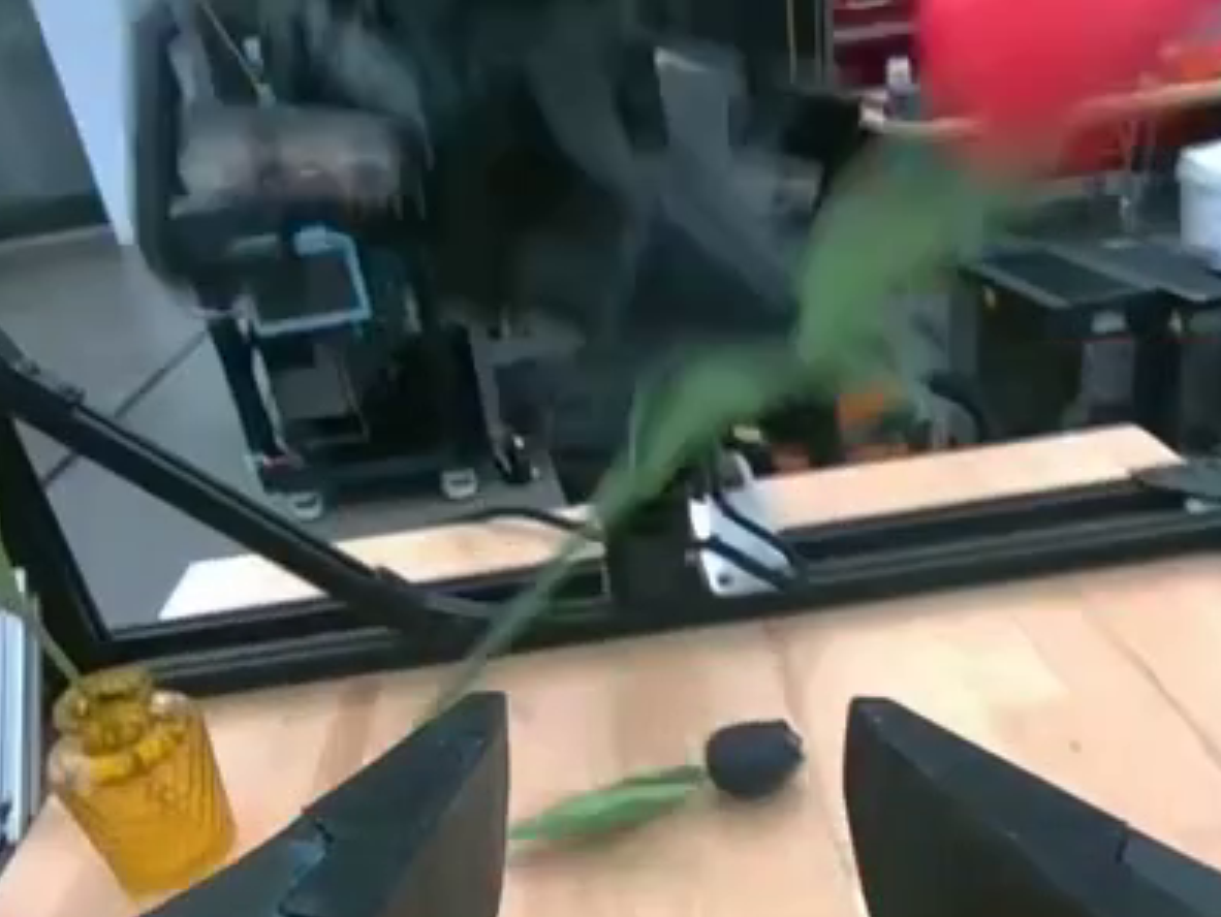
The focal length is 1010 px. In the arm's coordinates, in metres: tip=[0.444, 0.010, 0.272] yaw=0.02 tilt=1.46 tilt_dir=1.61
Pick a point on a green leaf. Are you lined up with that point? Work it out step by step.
Green leaf: at (602, 813)
Where the gripper would land if it went straight down: below the image
Offset right in the image ≈ -0.053 m
Offset up in the image ≈ 0.276 m
Image right, in the arm's axes = (cos(yaw), sin(yaw)) = (cos(0.02), sin(0.02)) = (1.000, 0.020)
Image up, in the arm's axes = (-sin(yaw), cos(yaw)) = (-0.020, 1.000)
Move = offset right × image right + offset up × image up = -0.053 × (1.000, 0.020) + 0.276 × (-0.020, 1.000) = (-0.059, 0.275) m
Goal = tip + move = (0.444, 0.010) + (-0.059, 0.275) = (0.385, 0.285) m
Distance to move = √((-0.059)² + 0.275²) = 0.281 m
Lined up (within 0.02 m)? 0.281 ≥ 0.02, so no
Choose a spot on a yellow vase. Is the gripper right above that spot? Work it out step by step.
Yellow vase: at (134, 772)
Where the gripper would land if it went straight down: below the image
Offset right in the image ≈ -0.262 m
Offset up in the image ≈ 0.276 m
Image right, in the arm's axes = (cos(yaw), sin(yaw)) = (cos(0.02), sin(0.02)) = (1.000, 0.020)
Image up, in the arm's axes = (-sin(yaw), cos(yaw)) = (-0.020, 1.000)
Move = offset right × image right + offset up × image up = -0.262 × (1.000, 0.020) + 0.276 × (-0.020, 1.000) = (-0.268, 0.271) m
Goal = tip + move = (0.444, 0.010) + (-0.268, 0.271) = (0.176, 0.281) m
Distance to move = √((-0.268)² + 0.271²) = 0.381 m
Lined up (within 0.02 m)? 0.381 ≥ 0.02, so no
